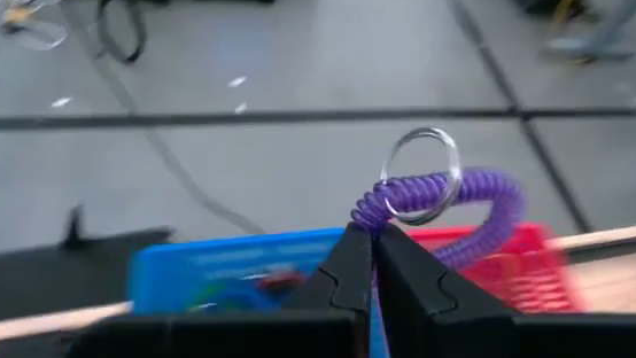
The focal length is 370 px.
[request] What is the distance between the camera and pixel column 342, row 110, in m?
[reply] 1.791 metres.
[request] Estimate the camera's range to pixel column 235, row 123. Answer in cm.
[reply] About 166.3 centimetres.
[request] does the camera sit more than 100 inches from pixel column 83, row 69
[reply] no
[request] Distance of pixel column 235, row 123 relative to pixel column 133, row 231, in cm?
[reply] About 60.9 centimetres.
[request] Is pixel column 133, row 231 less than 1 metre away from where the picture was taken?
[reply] no
